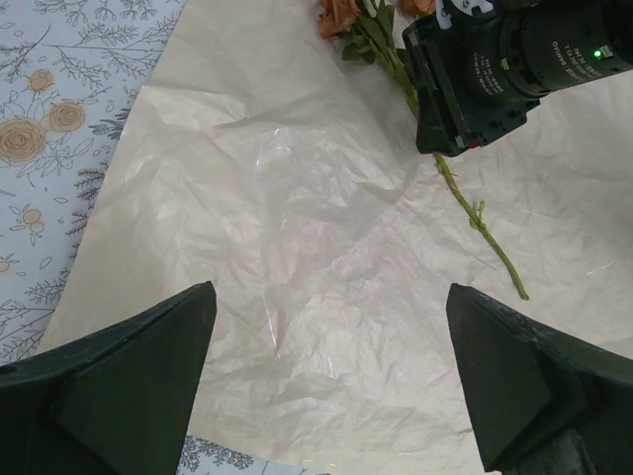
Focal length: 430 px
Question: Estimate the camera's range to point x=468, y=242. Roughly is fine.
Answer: 39 centimeters.

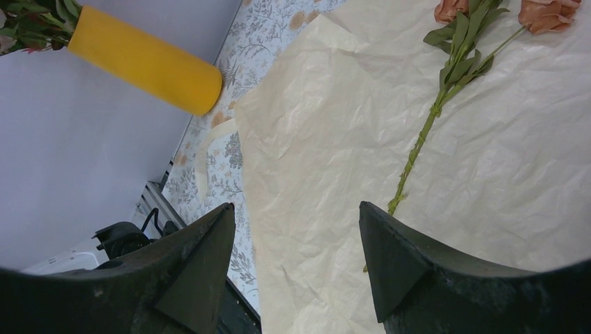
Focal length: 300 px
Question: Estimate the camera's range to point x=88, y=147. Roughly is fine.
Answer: 71 centimeters.

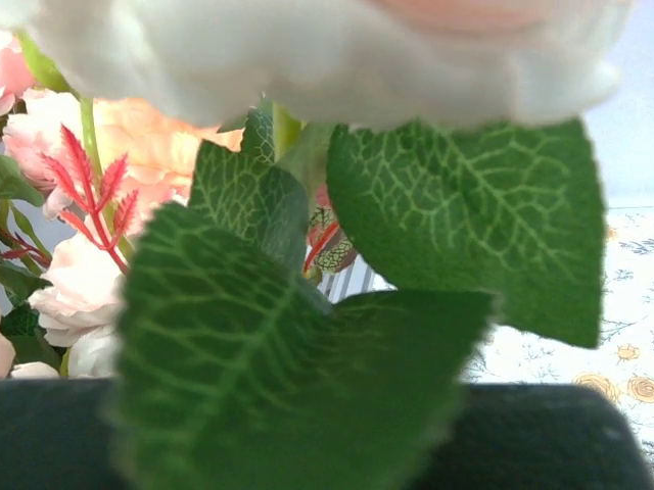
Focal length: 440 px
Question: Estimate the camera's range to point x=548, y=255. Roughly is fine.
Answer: 7 centimeters.

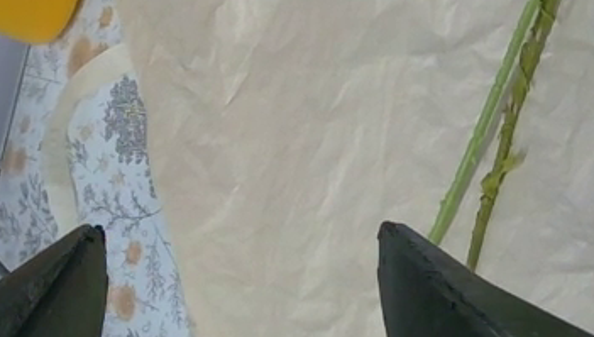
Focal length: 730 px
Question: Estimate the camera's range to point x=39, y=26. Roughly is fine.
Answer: 68 centimeters.

